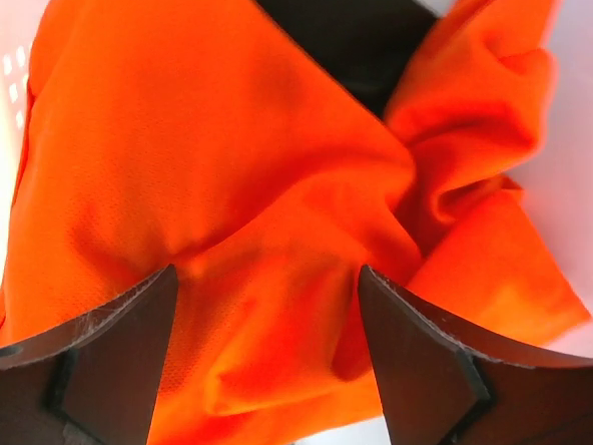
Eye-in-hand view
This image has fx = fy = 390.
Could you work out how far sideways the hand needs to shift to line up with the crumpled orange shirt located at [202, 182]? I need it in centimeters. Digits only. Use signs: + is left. 2.4
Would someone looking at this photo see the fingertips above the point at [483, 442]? yes
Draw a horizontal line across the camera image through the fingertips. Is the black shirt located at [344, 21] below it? no
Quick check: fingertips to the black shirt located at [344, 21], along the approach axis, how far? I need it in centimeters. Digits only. 11.7
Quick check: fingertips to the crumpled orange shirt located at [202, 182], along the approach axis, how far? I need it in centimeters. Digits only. 2.8
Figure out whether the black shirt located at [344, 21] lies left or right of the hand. right
